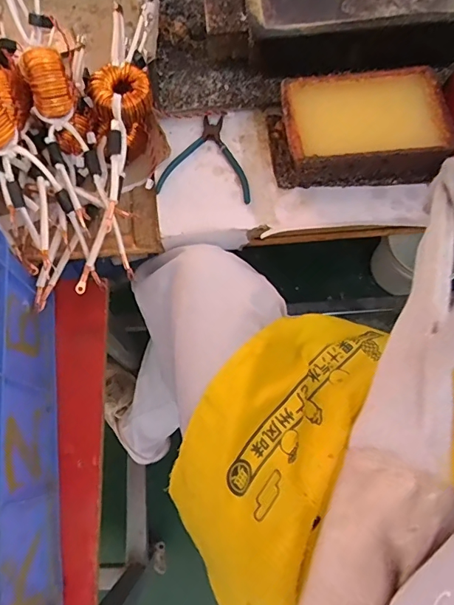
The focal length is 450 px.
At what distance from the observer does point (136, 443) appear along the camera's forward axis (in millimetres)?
873

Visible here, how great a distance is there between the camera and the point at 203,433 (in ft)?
1.560

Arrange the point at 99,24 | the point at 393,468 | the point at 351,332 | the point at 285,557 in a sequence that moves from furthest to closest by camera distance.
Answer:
the point at 99,24 → the point at 351,332 → the point at 285,557 → the point at 393,468

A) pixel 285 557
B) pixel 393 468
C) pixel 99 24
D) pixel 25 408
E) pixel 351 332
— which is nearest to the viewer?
pixel 393 468

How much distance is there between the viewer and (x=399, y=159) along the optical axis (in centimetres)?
55.4

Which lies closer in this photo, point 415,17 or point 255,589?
point 255,589

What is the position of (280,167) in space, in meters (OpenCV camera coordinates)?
(0.072, -0.187, 0.608)

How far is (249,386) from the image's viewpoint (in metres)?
0.466

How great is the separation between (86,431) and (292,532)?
293 millimetres

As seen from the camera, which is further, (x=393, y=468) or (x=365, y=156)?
(x=365, y=156)

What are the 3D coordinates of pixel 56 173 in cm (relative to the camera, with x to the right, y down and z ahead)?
(-21.7, -16.5, 54.7)

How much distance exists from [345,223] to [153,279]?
262 mm

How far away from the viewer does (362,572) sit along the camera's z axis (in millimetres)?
277

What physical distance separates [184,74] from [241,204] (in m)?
0.241

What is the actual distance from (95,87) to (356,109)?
13.64 inches

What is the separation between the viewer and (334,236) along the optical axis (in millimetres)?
606

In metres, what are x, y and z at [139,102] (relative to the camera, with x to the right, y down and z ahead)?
(-0.112, -0.258, 0.553)

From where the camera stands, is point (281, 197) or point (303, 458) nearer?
point (303, 458)

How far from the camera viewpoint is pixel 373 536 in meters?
0.283

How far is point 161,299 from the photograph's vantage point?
58.3 centimetres

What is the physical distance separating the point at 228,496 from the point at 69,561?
0.770 ft

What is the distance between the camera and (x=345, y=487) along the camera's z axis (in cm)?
30.4

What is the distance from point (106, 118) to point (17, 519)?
18.62 inches
